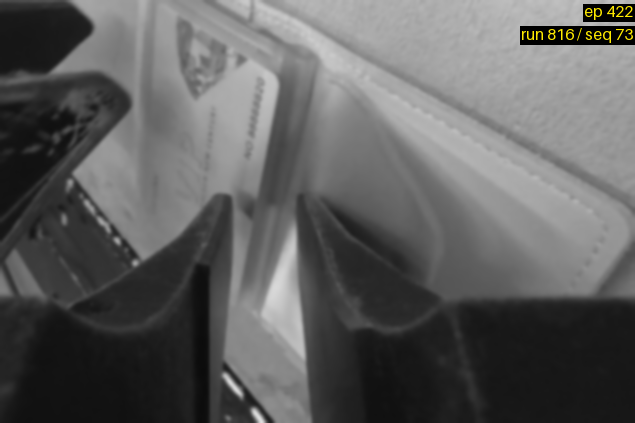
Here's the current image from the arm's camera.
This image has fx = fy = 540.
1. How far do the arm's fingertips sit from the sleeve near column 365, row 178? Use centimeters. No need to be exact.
3
